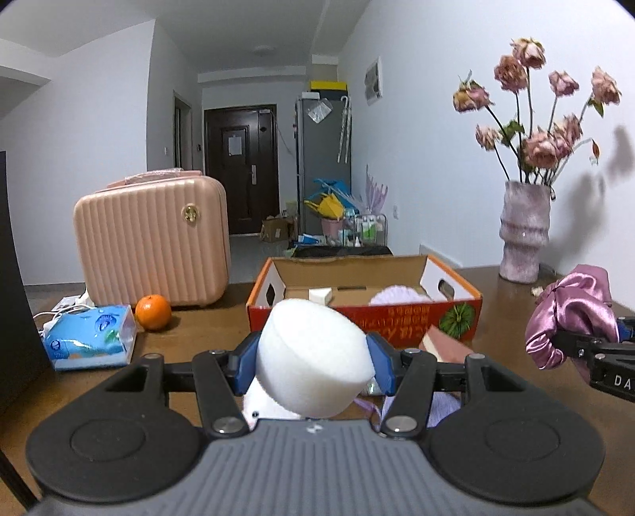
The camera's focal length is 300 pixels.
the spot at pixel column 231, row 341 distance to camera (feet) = 1.4
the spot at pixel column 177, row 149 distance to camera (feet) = 10.7
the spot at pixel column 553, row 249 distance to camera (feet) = 2.2
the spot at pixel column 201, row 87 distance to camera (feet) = 12.7
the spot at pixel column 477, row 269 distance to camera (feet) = 2.3
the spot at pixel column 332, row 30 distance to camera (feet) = 7.9
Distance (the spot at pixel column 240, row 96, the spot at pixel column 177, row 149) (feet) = 5.1
